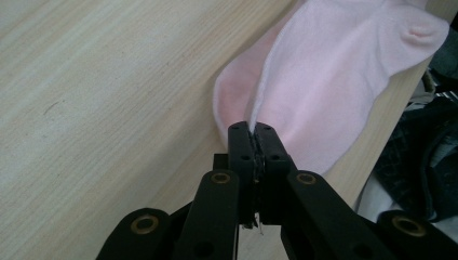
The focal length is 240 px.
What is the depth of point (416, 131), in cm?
20.7
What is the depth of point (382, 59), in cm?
16.5
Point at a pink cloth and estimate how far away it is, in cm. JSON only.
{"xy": [302, 83], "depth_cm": 14.5}
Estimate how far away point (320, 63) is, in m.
0.15
